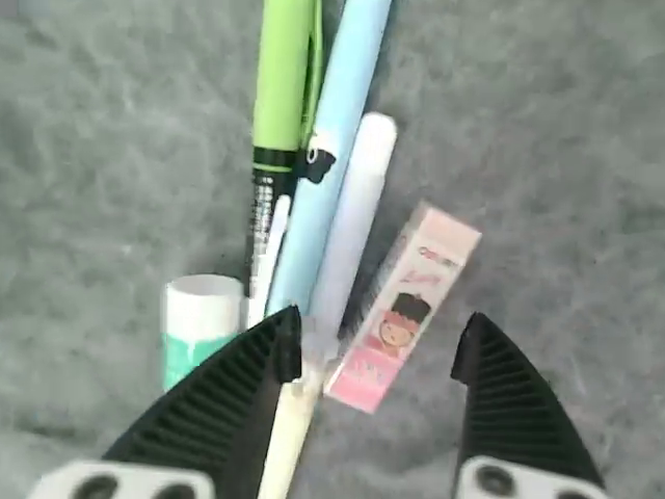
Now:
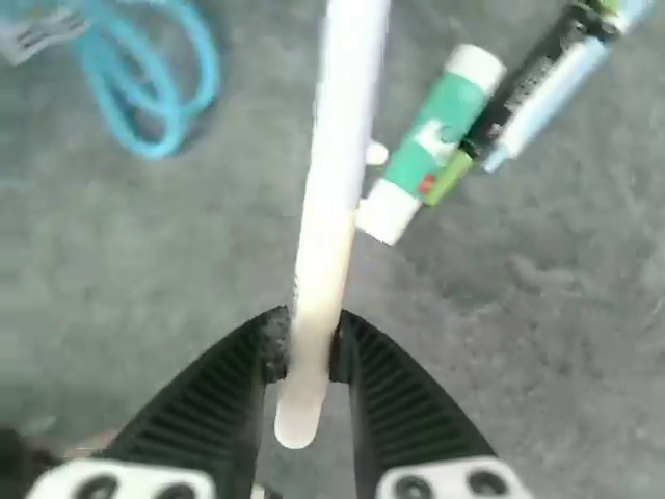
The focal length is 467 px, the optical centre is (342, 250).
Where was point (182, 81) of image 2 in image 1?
out of view
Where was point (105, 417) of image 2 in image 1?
out of view
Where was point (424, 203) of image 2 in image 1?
hidden
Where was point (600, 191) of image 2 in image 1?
[437, 338]
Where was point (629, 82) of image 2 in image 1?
[400, 190]
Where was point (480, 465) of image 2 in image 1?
on the gripper
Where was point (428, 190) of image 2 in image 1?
hidden
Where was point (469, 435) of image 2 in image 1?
on the gripper
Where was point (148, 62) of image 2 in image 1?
out of view
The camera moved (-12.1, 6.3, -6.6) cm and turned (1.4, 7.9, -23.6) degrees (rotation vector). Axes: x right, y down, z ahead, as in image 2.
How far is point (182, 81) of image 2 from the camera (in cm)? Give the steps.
Match in image 1: out of view, so can't triangulate
Depth by eye ~ 18.6 cm
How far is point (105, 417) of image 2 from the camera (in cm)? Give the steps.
Match in image 1: out of view, so can't triangulate
Depth by eye ~ 21.6 cm
